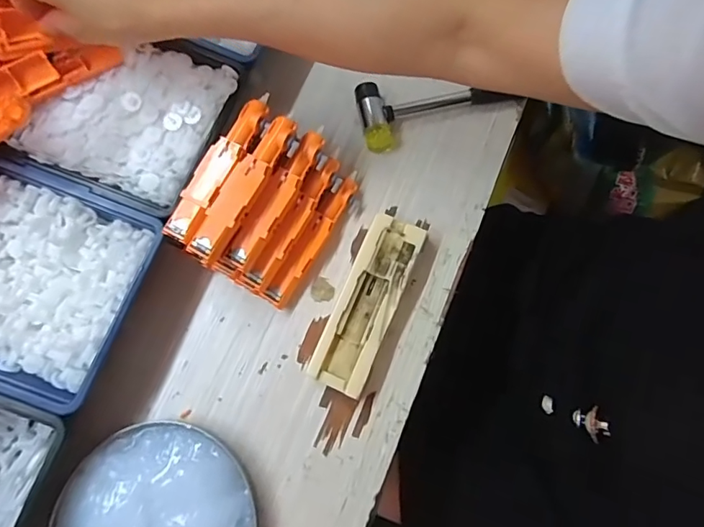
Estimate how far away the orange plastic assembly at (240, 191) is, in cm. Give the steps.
Edges: (288, 118), (198, 258)
Physical size ≈ 12.3 cm
Apparent size = √((288 − 198)² + (258 − 118)²) = 166 px
Focal length ≈ 490 px
Depth = focal length × physical size ÷ apparent size = 490 × 12.3 ÷ 166 = 36.3 cm
